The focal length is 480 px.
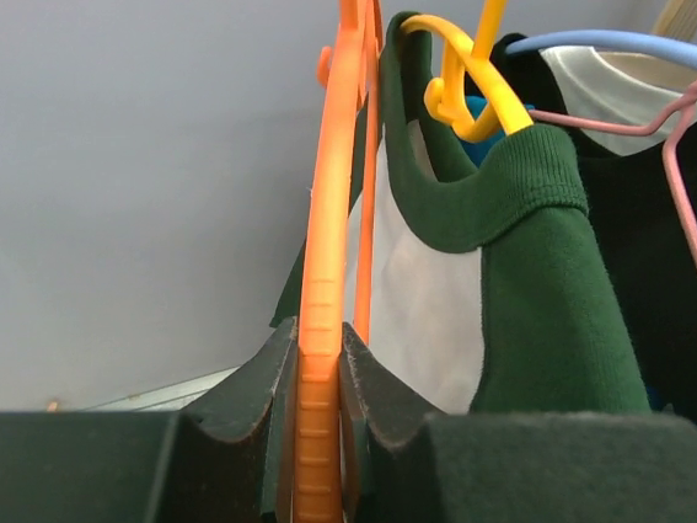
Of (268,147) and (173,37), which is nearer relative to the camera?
(173,37)

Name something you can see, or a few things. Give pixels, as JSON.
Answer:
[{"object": "orange hanger", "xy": [330, 219]}]

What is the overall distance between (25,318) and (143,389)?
194mm

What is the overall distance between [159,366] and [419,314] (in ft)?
1.621

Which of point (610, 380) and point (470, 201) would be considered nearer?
point (610, 380)

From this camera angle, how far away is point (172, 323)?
56.2cm

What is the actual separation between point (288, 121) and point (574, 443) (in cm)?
45.3

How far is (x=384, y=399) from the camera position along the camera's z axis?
8.5cm

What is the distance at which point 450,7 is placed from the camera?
1.503ft

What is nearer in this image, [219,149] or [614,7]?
[219,149]

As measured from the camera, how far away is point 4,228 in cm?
40.0

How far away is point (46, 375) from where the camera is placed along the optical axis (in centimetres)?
53.0

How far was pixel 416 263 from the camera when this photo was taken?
20.6 centimetres

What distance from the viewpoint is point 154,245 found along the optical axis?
48.0cm

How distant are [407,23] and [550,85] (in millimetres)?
104

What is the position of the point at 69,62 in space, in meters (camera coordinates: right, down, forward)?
(-0.205, -0.147, 0.344)

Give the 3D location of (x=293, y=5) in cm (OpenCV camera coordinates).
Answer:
(-4.5, -20.7, 39.0)

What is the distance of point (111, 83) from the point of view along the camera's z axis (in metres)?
0.365
